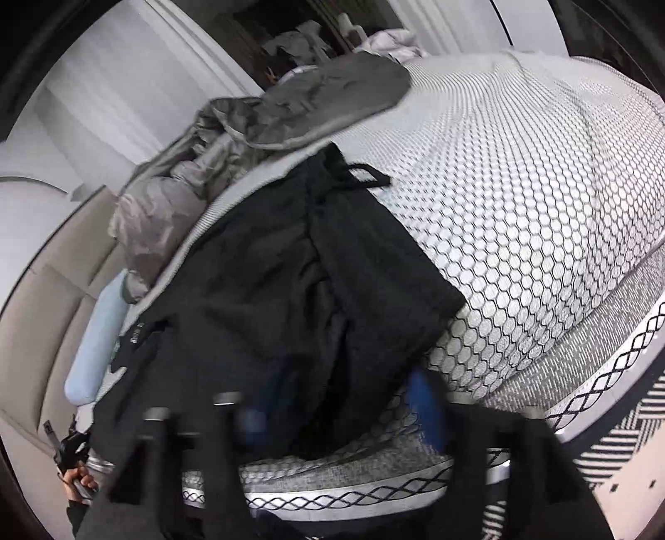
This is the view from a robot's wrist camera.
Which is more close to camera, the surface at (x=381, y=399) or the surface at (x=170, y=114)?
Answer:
The surface at (x=381, y=399)
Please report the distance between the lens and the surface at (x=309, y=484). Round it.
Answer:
Approximately 12 cm
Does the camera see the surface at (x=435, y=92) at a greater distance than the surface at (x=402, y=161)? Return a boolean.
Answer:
True
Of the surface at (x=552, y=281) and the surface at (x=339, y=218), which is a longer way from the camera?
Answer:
The surface at (x=339, y=218)
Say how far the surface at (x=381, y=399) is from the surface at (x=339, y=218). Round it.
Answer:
Approximately 15 cm
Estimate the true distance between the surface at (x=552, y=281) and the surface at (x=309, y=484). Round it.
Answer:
Approximately 18 cm
